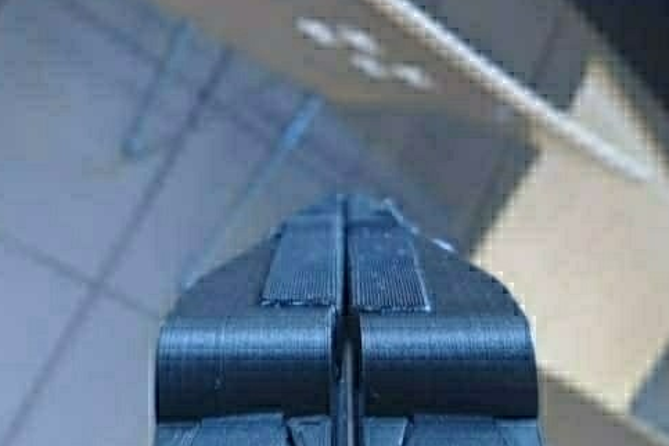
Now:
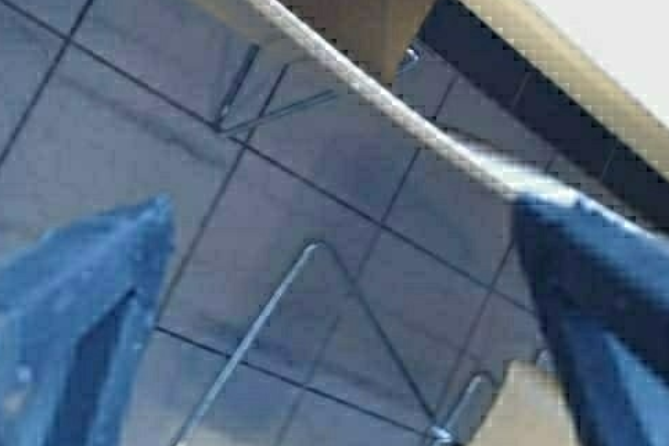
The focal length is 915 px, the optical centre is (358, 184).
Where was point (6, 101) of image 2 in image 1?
out of view
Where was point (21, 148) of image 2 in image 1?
out of view
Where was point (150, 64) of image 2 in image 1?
[60, 71]
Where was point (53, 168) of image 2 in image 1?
out of view
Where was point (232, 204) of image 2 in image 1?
[153, 225]
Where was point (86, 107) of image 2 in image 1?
out of view
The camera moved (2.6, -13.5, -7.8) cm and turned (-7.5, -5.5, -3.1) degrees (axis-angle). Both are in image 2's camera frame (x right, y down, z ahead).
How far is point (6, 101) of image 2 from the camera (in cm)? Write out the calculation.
Match in image 1: out of view, so can't triangulate
Depth ~ 105.0 cm
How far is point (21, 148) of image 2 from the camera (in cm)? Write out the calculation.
Match in image 1: out of view, so can't triangulate
Depth ~ 106.9 cm
